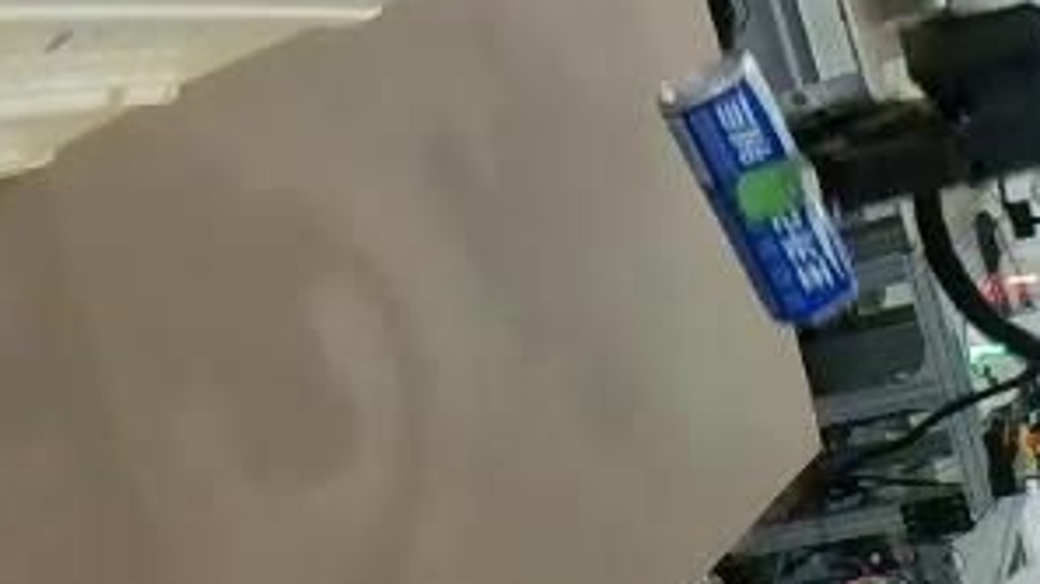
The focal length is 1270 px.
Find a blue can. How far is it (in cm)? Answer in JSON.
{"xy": [726, 120], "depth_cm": 58.9}
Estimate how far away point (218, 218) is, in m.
0.514
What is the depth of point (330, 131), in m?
0.595
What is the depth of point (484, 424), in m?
0.675
